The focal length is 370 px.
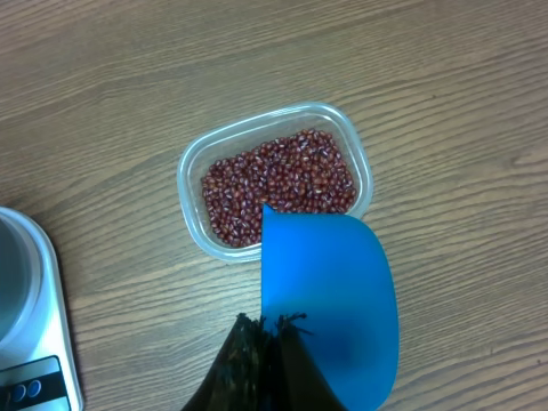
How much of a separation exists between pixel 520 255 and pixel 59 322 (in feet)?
1.470

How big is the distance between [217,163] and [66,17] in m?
0.275

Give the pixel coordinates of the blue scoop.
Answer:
[329,301]

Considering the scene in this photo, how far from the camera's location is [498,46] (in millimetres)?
406

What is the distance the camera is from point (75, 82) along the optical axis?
415 millimetres

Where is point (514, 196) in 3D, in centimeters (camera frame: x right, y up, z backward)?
(24.5, 0.9, -37.4)

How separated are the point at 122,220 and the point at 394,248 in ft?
0.913

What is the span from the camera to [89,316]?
1.202 ft

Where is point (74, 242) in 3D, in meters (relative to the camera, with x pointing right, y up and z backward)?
(-0.206, -0.038, -0.381)

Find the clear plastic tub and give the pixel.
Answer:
(184,188)

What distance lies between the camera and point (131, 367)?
35.6cm

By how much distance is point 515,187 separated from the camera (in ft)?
1.231

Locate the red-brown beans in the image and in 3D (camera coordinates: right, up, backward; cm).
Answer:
(277, 184), at (0.4, 1.9, -33.8)

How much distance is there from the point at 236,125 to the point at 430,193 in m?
0.209

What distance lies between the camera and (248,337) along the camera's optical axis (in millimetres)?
79

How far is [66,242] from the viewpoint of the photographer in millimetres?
381

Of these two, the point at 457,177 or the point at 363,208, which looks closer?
the point at 363,208

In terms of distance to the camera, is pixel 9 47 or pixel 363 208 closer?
pixel 363 208

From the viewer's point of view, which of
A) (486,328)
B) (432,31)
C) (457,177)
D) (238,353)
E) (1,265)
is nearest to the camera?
(238,353)

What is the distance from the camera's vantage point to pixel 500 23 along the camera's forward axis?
41.2cm
